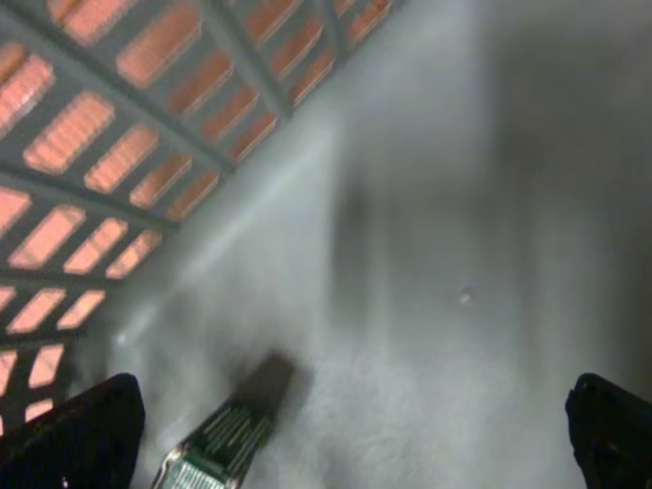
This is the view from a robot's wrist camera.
<question>Identify the one closer to the camera: the spot at pixel [98, 175] or the spot at pixel [313, 448]. Answer in JSON.</question>
<answer>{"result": "spot at pixel [98, 175]"}</answer>
<question>The spot at pixel [313, 178] vs the spot at pixel [31, 26]: is the first one farther from the camera? Answer in JSON.</question>
<answer>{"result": true}</answer>
<question>More than 40 centimeters between the camera and the spot at pixel [554, 37]? Answer in JSON.</question>
<answer>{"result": false}</answer>
<question>depth of the spot at pixel [179, 402]
[centimetres] A rough figure will do. Answer in JSON.</question>
<answer>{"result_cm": 21}</answer>
<question>For this image, determine the depth of the spot at pixel [458, 38]. [centimetres] A rough figure will do. Answer in JSON.</question>
<answer>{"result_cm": 21}</answer>
